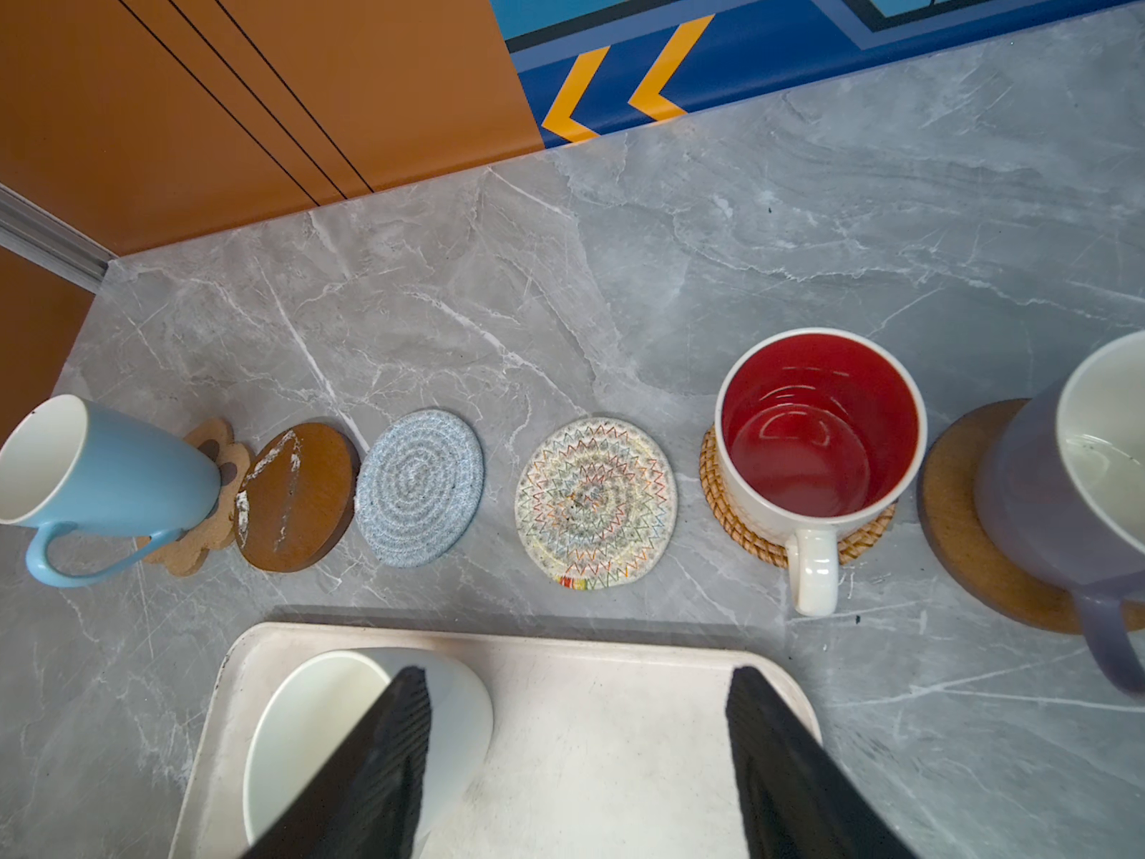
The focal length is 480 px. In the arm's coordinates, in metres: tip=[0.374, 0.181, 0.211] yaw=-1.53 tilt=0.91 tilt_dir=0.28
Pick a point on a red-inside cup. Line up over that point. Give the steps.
Red-inside cup: at (818, 438)
Spot straight below the gripper: (684, 657)
Error right in the image ≈ 0.086 m
Error up in the image ≈ 0.108 m
Image right, in the arm's axes = (cos(yaw), sin(yaw)) = (cos(-1.53), sin(-1.53)) = (0.041, -0.999)
Image up, in the arm's axes = (-sin(yaw), cos(yaw)) = (0.999, 0.041)
Move = error right * image right + error up * image up = 0.086 * (0.041, -0.999) + 0.108 * (0.999, 0.041) = (0.111, -0.081) m
Target = tip + move = (0.374, 0.181) + (0.111, -0.081) = (0.485, 0.100) m
Distance to move = sqrt(0.111^2 + (-0.081)^2) = 0.137 m
Lined up before the move (within 0.02 m)? 0.137 >= 0.02, so no
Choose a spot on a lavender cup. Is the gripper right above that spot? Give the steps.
Lavender cup: at (1140, 477)
Spot straight below the gripper: (684, 657)
Error right in the image ≈ 0.215 m
Error up in the image ≈ 0.070 m
Image right, in the arm's axes = (cos(yaw), sin(yaw)) = (cos(-1.53), sin(-1.53)) = (0.041, -0.999)
Image up, in the arm's axes = (-sin(yaw), cos(yaw)) = (0.999, 0.041)
Move = error right * image right + error up * image up = 0.215 * (0.041, -0.999) + 0.070 * (0.999, 0.041) = (0.079, -0.212) m
Target = tip + move = (0.374, 0.181) + (0.079, -0.212) = (0.453, -0.031) m
Distance to move = sqrt(0.079^2 + (-0.212)^2) = 0.226 m
Lined up (within 0.02 m)? 0.226 >= 0.02, so no
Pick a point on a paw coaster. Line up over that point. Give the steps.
Paw coaster: at (202, 542)
Spot straight below the gripper: (684, 657)
Error right in the image ≈ -0.377 m
Error up in the image ≈ 0.079 m
Image right, in the arm's axes = (cos(yaw), sin(yaw)) = (cos(-1.53), sin(-1.53)) = (0.041, -0.999)
Image up, in the arm's axes = (-sin(yaw), cos(yaw)) = (0.999, 0.041)
Move = error right * image right + error up * image up = -0.377 * (0.041, -0.999) + 0.079 * (0.999, 0.041) = (0.063, 0.380) m
Target = tip + move = (0.374, 0.181) + (0.063, 0.380) = (0.437, 0.561) m
Distance to move = sqrt(0.063^2 + 0.380^2) = 0.385 m
Lined up before the move (within 0.02 m)? 0.385 >= 0.02, so no
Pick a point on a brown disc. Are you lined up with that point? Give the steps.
Brown disc: at (299, 495)
Spot straight below the gripper: (684, 657)
Error right in the image ≈ -0.283 m
Error up in the image ≈ 0.106 m
Image right, in the arm's axes = (cos(yaw), sin(yaw)) = (cos(-1.53), sin(-1.53)) = (0.041, -0.999)
Image up, in the arm's axes = (-sin(yaw), cos(yaw)) = (0.999, 0.041)
Move = error right * image right + error up * image up = -0.283 * (0.041, -0.999) + 0.106 * (0.999, 0.041) = (0.094, 0.287) m
Target = tip + move = (0.374, 0.181) + (0.094, 0.287) = (0.468, 0.468) m
Distance to move = sqrt(0.094^2 + 0.287^2) = 0.302 m
Lined up (within 0.02 m)? 0.302 >= 0.02, so no
